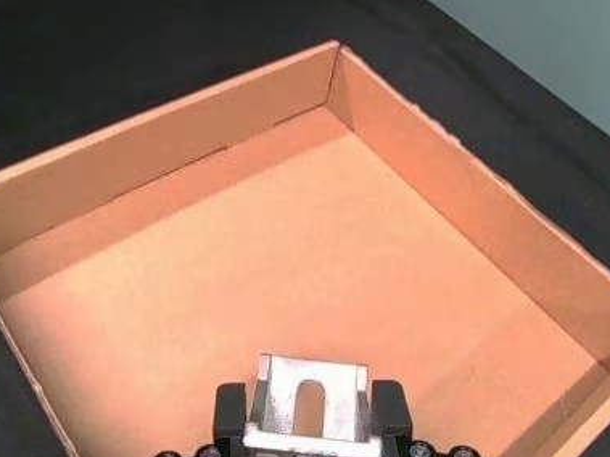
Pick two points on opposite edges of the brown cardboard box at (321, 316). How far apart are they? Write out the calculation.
Real size ≈ 21.1 cm
Edge pixels: (54, 427), (550, 223)
Apparent size = √((550 − 54)² + (427 − 223)²) = 536 px
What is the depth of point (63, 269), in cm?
26.2
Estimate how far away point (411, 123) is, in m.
0.30
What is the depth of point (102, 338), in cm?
24.5
